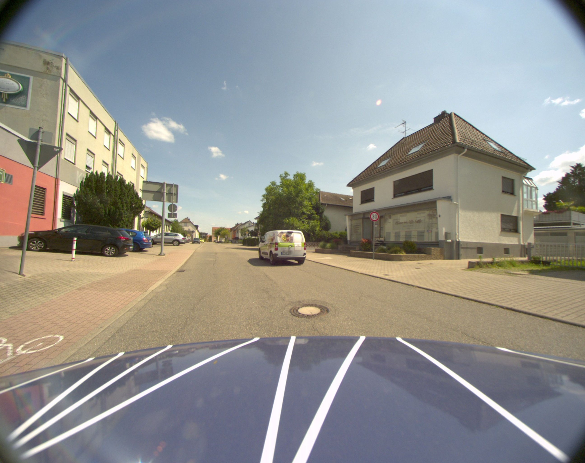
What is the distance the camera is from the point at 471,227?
1406 cm

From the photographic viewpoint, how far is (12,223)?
953cm

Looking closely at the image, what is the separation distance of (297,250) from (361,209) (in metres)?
13.5

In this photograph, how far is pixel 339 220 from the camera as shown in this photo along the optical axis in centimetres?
2980

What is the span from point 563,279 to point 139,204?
23.3 meters

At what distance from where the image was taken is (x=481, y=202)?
14.5m

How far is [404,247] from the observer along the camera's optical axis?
1305cm

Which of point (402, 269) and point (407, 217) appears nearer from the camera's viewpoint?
point (402, 269)

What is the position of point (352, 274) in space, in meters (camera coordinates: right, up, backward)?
(2.47, -1.69, -8.63)

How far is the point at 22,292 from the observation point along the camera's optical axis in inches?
187

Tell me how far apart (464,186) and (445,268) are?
25.5 ft

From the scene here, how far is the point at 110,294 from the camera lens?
542cm

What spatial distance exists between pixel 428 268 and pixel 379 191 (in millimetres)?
11333

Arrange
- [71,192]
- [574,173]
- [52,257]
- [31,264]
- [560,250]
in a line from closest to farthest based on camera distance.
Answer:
[31,264]
[52,257]
[560,250]
[71,192]
[574,173]

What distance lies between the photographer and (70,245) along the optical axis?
7963 mm

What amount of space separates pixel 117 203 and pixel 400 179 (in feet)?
70.5

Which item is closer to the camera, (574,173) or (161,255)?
(161,255)

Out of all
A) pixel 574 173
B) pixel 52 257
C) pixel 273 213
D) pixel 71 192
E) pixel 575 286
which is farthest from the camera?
pixel 574 173

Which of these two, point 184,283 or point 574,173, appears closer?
point 184,283

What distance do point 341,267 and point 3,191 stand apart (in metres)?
15.7

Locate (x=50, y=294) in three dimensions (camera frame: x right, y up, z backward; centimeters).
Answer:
(-577, -143, -488)

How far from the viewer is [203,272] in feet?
30.1

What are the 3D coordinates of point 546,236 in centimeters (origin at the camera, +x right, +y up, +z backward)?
(3059, -36, -2486)
